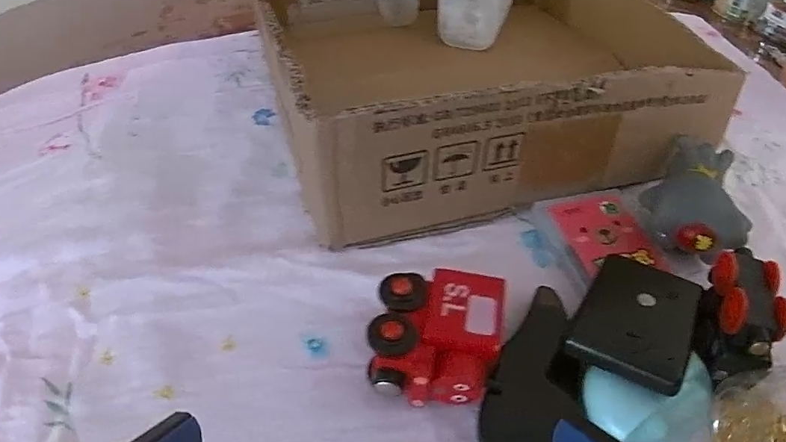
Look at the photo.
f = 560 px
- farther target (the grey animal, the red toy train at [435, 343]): grey animal
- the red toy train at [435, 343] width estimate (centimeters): 4.9
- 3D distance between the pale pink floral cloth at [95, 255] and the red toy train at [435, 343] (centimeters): 17.6
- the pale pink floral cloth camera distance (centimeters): 25.4
